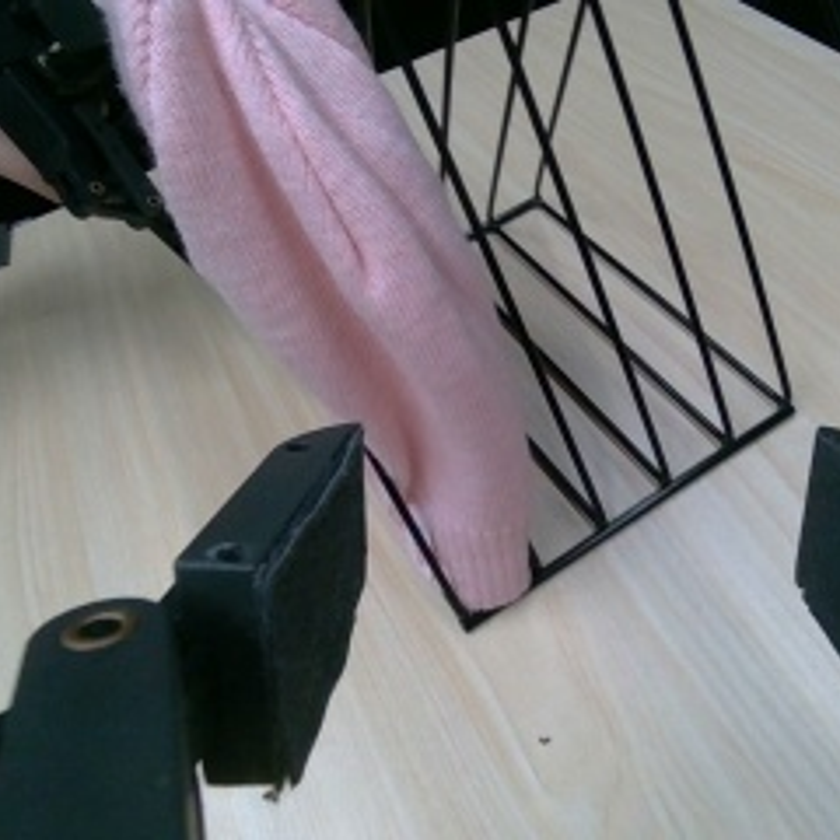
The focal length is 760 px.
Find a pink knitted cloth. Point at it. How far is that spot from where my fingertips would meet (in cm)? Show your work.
Where the fingertips would meet: at (570, 464), depth ~ 11.2 cm
Pink knitted cloth: at (327, 246), depth ~ 18.4 cm
Ahead = object depth - fingertip depth = 18.4 - 11.2 = 7.2 cm
Right of the fingertips ~ -5.3 cm
Down from the fingertips ~ -4.8 cm
Distance = sqrt(ahead**2 + right**2 + down**2) = sqrt(7.2**2 + (-5.3)**2 + (-4.8)**2) = 10.1 cm
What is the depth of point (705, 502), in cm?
29.7
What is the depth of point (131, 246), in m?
0.451
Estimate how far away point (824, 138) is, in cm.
42.6
